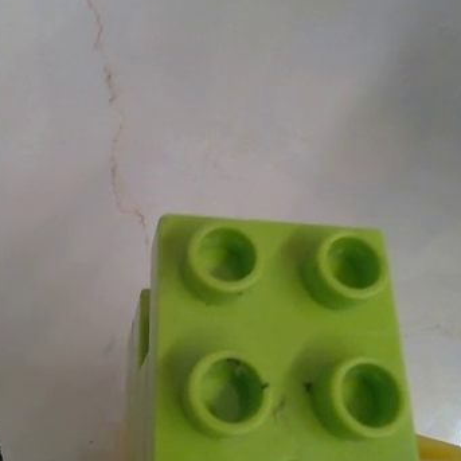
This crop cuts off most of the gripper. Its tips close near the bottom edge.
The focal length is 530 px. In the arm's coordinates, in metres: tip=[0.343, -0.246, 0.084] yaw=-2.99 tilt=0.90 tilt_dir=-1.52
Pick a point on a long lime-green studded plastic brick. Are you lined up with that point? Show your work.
Long lime-green studded plastic brick: pixel (284, 406)
Where the gripper would land if lowered vertically: (172, 454)
Offset right in the image ≈ 0.009 m
Offset up in the image ≈ 0.003 m
Image right, in the arm's axes = (cos(yaw), sin(yaw)) = (cos(-2.99), sin(-2.99)) = (-0.989, -0.151)
Image up, in the arm's axes = (-sin(yaw), cos(yaw)) = (0.151, -0.989)
Move = offset right · image right + offset up · image up = 0.009 · (-0.989, -0.151) + 0.003 · (0.151, -0.989) = (-0.008, -0.004) m
Goal = tip + move = (0.343, -0.246) + (-0.008, -0.004) = (0.335, -0.250) m
Distance to move = √((-0.008)² + (-0.004)²) = 0.009 m
Lined up (within 0.02 m)? 0.009 < 0.02, so yes
